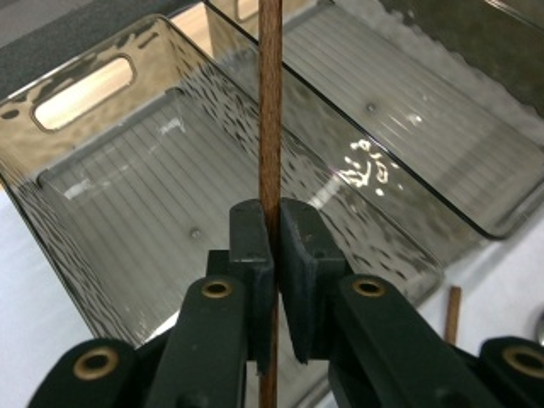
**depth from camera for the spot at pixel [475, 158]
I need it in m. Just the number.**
0.308

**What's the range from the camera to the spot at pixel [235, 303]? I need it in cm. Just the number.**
6.6

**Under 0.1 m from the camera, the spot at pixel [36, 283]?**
No

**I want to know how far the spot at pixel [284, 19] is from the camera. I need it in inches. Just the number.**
14.4

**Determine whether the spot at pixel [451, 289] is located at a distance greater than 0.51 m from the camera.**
No

